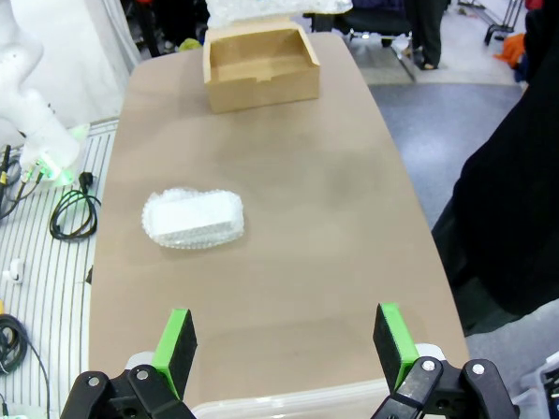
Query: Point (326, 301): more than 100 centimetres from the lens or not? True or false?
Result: false
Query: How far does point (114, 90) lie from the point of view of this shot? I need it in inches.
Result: 71.5 inches
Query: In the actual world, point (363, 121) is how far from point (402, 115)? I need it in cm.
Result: 146.4 centimetres
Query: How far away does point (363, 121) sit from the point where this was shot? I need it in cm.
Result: 69.6 centimetres
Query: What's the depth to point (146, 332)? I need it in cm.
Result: 48.3 centimetres
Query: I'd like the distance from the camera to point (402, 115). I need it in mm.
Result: 1978 millimetres
